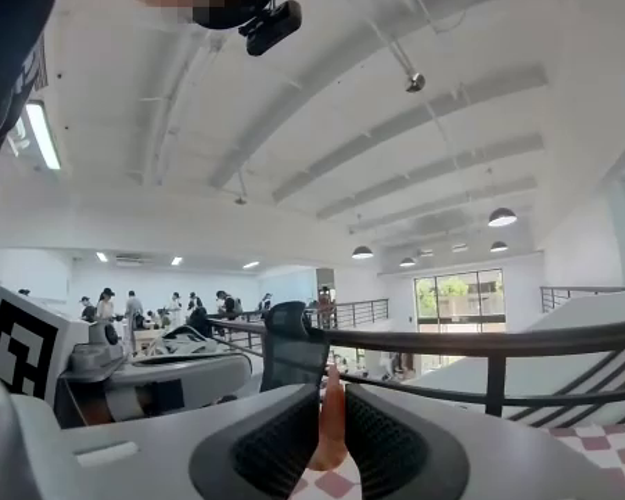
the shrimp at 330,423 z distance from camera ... 0.09 metres
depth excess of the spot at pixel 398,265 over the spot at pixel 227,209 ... 1.77 metres
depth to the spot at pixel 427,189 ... 4.34 metres
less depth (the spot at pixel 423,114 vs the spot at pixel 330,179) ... the spot at pixel 423,114
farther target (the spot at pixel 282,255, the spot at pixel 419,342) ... the spot at pixel 282,255
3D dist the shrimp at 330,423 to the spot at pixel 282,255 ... 4.91 metres
